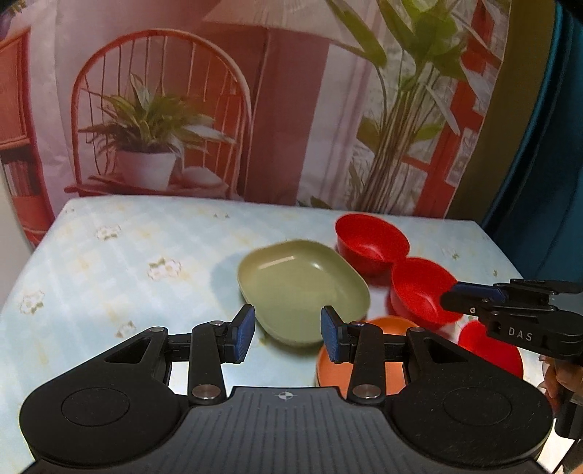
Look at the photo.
### Which is nearer to us in this shot, the point at (435, 103) or the point at (144, 55)? Answer in a sentence.
Comparing how far the point at (435, 103) and the point at (144, 55) are from the camera, the nearer is the point at (144, 55).

### is the point at (144, 179) closer than 0.77 m to the camera
Yes.

### How far is the point at (267, 221) from where the picture was taken? Tell me briefly.
The point at (267, 221) sits 0.465 m from the camera.

### For this image, determine the depth of the point at (117, 147). Answer in a sentence.
The camera's distance to the point at (117, 147) comes out to 0.471 m.

### quick check: the point at (108, 287) or the point at (131, 128) closer to cam? Answer in a sentence.
Of the point at (108, 287) and the point at (131, 128), the shallower in depth is the point at (108, 287).

